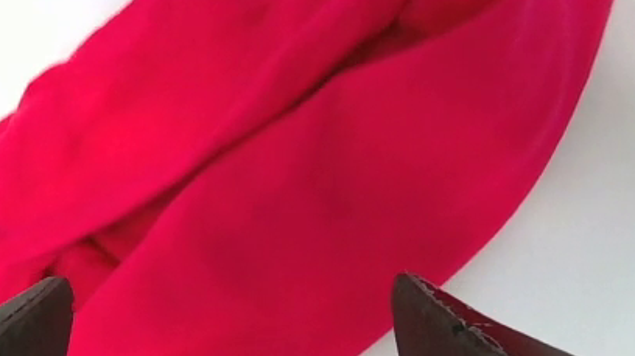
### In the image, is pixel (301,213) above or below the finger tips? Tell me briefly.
Pixel (301,213) appears above the finger tips in the image.

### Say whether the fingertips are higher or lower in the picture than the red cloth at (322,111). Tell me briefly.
In the picture, the fingertips appear lower than the red cloth at (322,111).

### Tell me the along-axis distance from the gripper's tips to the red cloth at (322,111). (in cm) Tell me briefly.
The approach depth from the fingertips to the red cloth at (322,111) is about 8.4 cm.

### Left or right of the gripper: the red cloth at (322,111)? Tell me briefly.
To bring the tool in line with the red cloth at (322,111), nudge it right.

